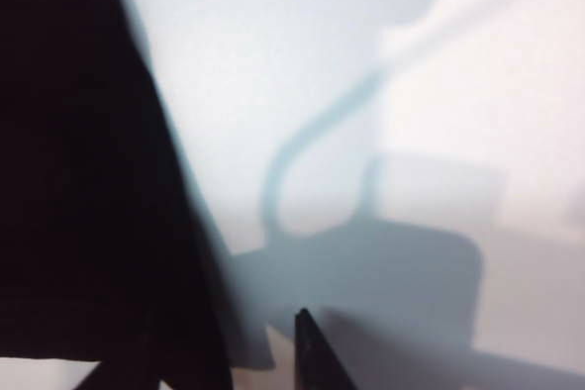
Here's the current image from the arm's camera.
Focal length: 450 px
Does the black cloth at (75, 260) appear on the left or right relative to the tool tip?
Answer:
Left.
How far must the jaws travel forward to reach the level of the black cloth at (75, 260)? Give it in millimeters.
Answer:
31 millimeters.
